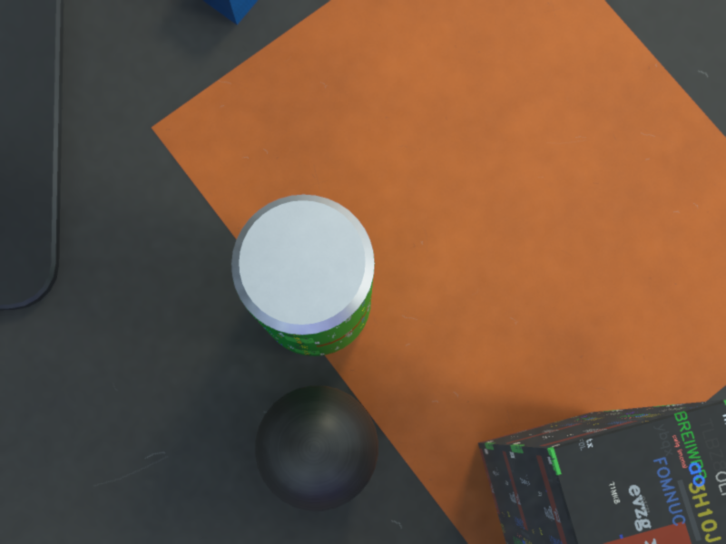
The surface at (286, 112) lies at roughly 54.3 cm from the camera.
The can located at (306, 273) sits 40.1 cm from the camera.
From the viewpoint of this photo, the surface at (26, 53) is 54.0 cm away.
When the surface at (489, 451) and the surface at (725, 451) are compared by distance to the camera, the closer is the surface at (725, 451).
